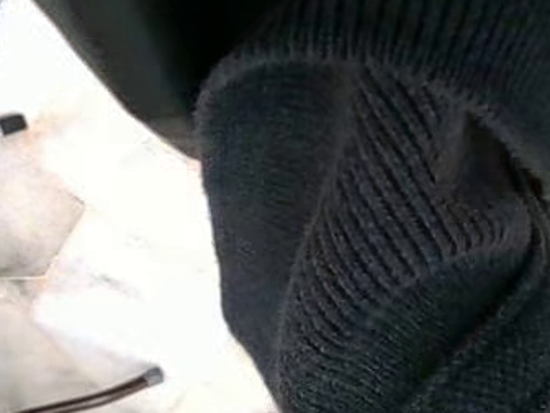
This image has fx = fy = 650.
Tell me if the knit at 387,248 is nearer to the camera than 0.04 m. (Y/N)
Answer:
N.
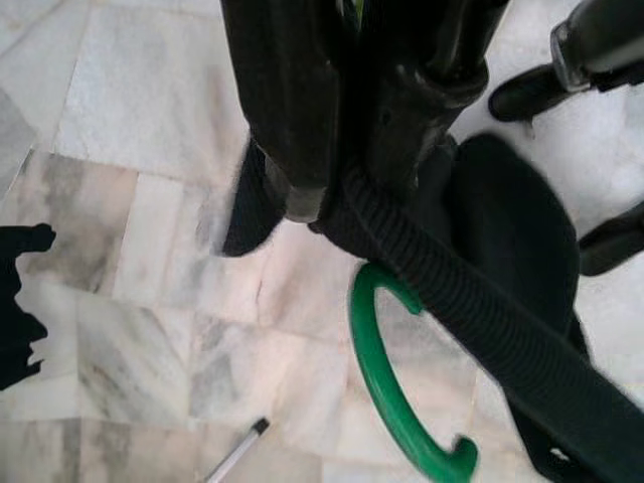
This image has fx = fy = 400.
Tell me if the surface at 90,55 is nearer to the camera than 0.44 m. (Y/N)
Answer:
N.
